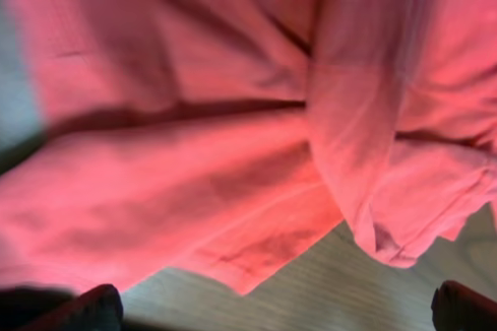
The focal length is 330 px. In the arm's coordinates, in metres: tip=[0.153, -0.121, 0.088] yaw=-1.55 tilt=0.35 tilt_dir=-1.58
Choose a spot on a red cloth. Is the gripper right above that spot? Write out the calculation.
Red cloth: pixel (297, 115)
Going straight down, the gripper lands at: (217, 173)
Gap right in the picture ≈ 0.045 m
Gap up in the picture ≈ 0.026 m
Picture right, in the arm's axes = (cos(yaw), sin(yaw)) = (cos(-1.55), sin(-1.55)) = (0.021, -1.000)
Picture up, in the arm's axes = (-sin(yaw), cos(yaw)) = (1.000, 0.021)
Move = gap right * picture right + gap up * picture up = 0.045 * (0.021, -1.000) + 0.026 * (1.000, 0.021) = (0.027, -0.044) m
Target = tip + move = (0.153, -0.121) + (0.027, -0.044) = (0.180, -0.165) m
Length of the move = sqrt(0.027^2 + (-0.044)^2) = 0.052 m
Lined up (within 0.02 m)? 0.052 >= 0.02, so no
